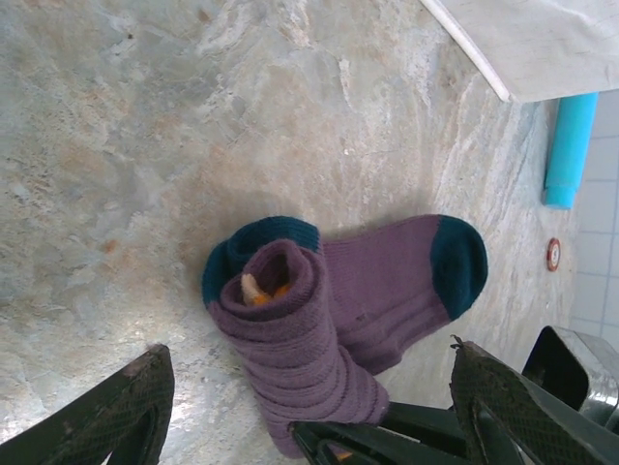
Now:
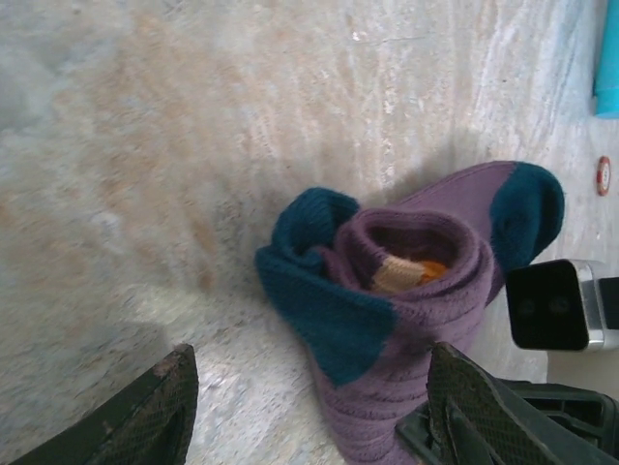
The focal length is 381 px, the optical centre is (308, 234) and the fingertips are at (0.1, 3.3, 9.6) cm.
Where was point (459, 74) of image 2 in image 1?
[423, 174]
